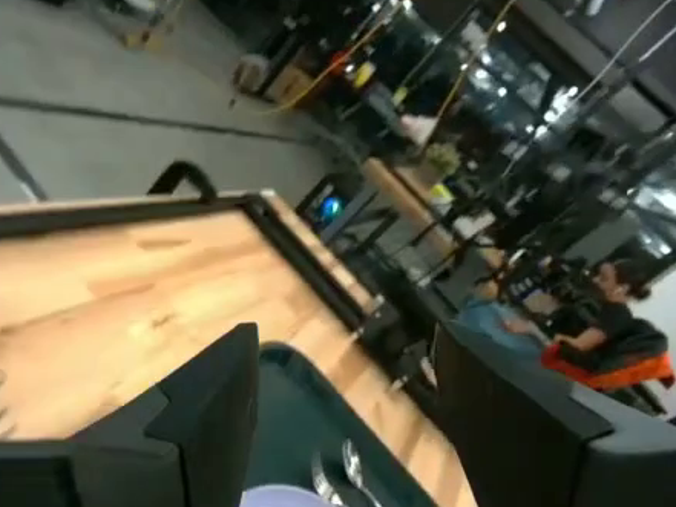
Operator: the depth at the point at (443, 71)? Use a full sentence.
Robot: The z-distance from the camera to the point at (443, 71) is 454.0cm.
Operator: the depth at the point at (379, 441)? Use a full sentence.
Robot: The z-distance from the camera to the point at (379, 441) is 65.0cm.
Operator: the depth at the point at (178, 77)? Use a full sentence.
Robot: The z-distance from the camera to the point at (178, 77) is 374.4cm.
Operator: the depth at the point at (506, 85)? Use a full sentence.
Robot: The z-distance from the camera to the point at (506, 85) is 451.1cm.
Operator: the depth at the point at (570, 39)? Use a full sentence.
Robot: The z-distance from the camera to the point at (570, 39) is 435.5cm.
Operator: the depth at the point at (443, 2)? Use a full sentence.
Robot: The z-distance from the camera to the point at (443, 2) is 442.2cm.
